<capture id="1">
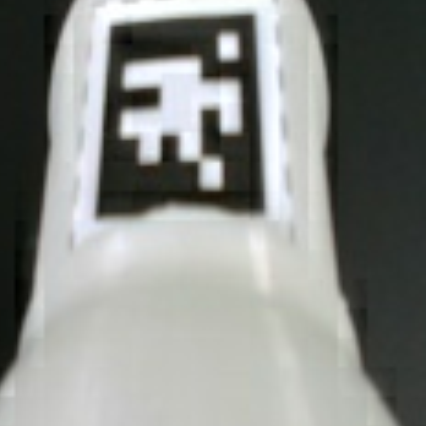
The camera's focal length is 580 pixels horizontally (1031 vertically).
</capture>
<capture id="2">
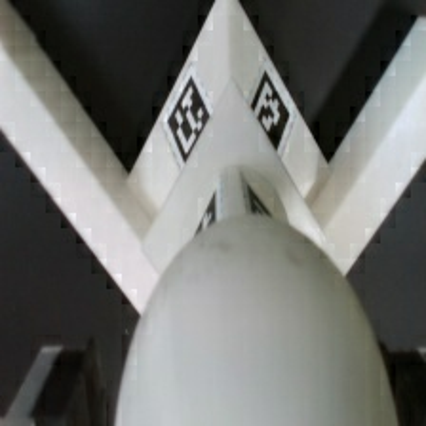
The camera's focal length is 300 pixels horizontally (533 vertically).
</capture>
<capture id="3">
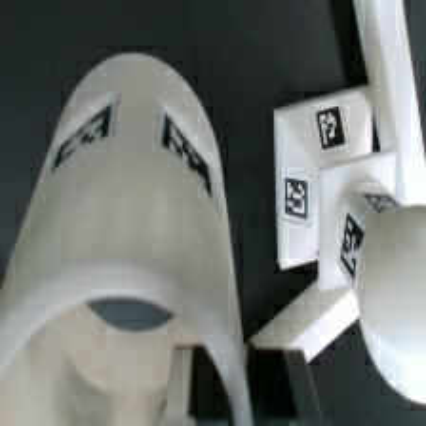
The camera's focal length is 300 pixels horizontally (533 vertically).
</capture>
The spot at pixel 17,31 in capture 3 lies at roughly 9.0 in from the camera.
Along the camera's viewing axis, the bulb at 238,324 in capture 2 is 2.0 in out.
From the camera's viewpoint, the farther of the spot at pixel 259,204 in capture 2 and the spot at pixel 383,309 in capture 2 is the spot at pixel 383,309 in capture 2.
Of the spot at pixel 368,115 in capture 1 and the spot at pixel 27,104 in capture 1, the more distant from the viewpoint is the spot at pixel 368,115 in capture 1.
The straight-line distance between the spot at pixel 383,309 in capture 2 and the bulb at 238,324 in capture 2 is 7.7 in.
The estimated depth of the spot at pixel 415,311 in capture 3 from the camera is 6.0 in.
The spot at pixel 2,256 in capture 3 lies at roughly 10.3 in from the camera.
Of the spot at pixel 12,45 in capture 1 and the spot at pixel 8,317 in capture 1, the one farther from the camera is the spot at pixel 12,45 in capture 1.
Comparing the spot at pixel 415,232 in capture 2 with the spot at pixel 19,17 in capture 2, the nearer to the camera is the spot at pixel 19,17 in capture 2.
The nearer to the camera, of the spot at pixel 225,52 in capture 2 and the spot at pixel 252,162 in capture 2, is the spot at pixel 252,162 in capture 2.
